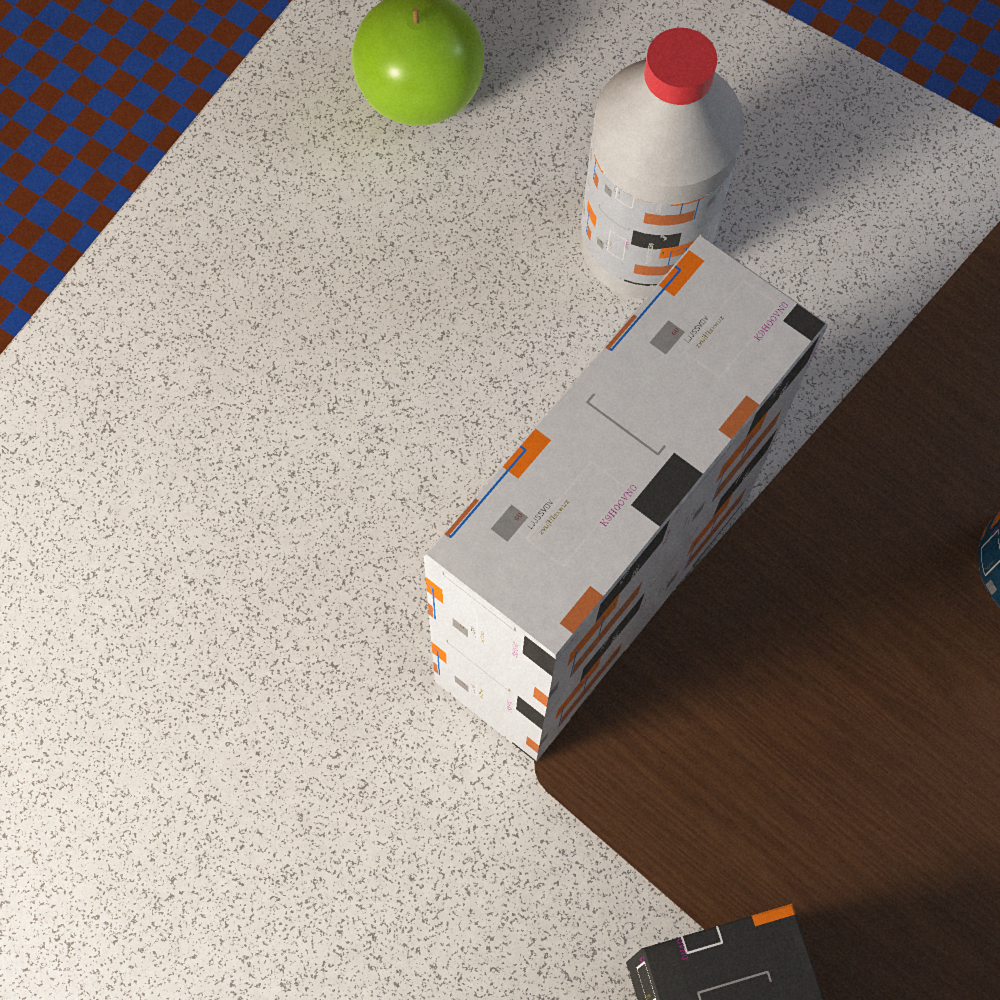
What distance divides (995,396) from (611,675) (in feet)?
0.794

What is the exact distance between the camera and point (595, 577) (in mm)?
601

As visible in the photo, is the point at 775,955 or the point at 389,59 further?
the point at 389,59

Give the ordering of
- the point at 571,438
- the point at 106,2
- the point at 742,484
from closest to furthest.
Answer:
the point at 571,438 → the point at 742,484 → the point at 106,2

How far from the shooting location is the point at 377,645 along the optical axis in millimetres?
795

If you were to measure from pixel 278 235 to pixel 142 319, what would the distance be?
3.23 inches

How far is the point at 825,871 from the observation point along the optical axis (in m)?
0.762

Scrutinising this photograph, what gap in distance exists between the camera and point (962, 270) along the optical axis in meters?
0.865

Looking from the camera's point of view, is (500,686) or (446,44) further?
(446,44)

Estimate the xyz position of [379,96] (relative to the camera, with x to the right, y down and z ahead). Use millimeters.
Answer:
(-61, -204, 851)

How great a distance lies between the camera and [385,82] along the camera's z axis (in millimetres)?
843

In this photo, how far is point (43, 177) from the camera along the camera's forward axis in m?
1.733

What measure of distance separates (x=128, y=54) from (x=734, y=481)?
4.142 feet

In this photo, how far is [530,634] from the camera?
1.949ft

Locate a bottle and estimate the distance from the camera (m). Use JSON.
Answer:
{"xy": [658, 162], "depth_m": 0.745}

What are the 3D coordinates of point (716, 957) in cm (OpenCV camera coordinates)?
(8.7, 18.3, 67.5)

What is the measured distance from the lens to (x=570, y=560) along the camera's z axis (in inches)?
23.76

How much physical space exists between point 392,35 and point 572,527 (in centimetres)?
34.1
